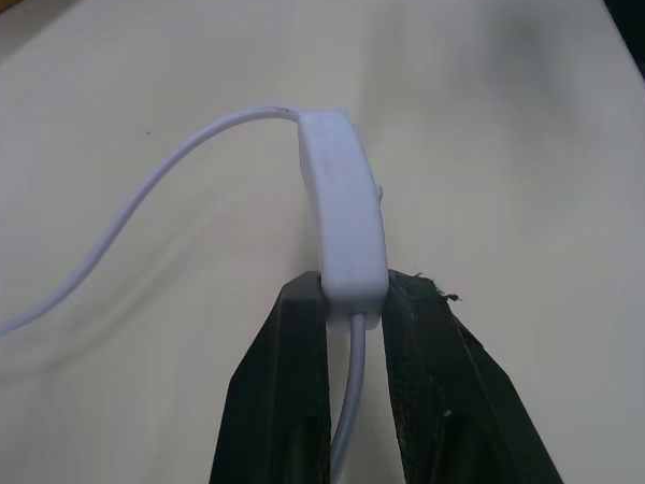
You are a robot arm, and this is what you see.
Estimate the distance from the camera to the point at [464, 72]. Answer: 246 mm
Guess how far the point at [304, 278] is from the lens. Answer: 89 mm
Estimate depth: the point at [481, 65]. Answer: 248 mm
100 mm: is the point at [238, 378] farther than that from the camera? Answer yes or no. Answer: no
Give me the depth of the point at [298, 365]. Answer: 67 mm
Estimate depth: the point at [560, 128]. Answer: 207 mm
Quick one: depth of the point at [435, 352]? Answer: 67 mm
